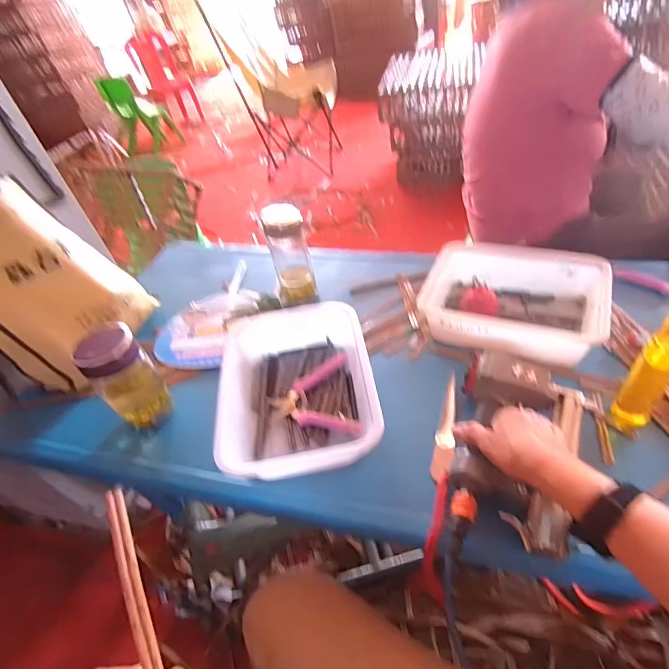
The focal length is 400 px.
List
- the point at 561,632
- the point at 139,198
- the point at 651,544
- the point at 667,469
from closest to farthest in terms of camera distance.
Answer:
the point at 651,544, the point at 667,469, the point at 561,632, the point at 139,198

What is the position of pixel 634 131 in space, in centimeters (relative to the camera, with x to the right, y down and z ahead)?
(53.9, -36.2, 71.0)

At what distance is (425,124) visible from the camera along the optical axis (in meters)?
1.895

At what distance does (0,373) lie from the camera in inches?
26.86

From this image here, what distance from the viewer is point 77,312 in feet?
2.119

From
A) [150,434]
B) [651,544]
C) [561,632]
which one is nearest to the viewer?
[651,544]

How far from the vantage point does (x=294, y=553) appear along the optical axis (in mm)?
880

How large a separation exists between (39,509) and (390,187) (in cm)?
188.5

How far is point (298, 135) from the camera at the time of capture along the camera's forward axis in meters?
2.441

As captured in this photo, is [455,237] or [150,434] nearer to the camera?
[150,434]

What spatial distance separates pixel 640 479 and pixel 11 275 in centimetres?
84.7

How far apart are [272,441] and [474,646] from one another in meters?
0.577

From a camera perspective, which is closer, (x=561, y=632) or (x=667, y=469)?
(x=667, y=469)

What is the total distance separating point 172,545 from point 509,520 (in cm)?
78.4

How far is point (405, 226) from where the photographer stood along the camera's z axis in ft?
5.880

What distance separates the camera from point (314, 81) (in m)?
2.223

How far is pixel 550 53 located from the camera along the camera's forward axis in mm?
732

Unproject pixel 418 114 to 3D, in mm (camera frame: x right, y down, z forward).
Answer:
(390, -1003, 1880)

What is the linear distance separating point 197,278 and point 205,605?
66.3 cm

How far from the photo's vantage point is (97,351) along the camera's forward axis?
1.685 ft

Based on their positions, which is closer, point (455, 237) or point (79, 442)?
point (79, 442)

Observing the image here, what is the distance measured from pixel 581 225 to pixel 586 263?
1.148ft

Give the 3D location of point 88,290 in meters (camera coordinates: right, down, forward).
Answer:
(-0.379, -0.065, 0.650)
